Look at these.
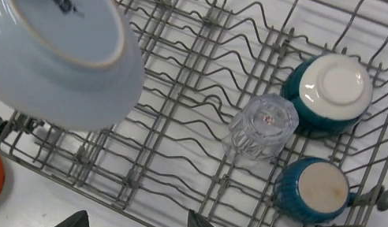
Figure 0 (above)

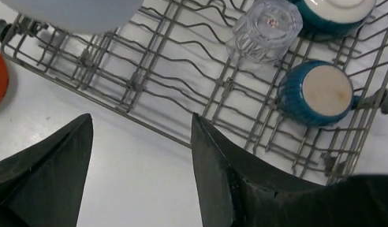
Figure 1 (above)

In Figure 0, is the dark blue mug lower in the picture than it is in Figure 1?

yes

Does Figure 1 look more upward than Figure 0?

no

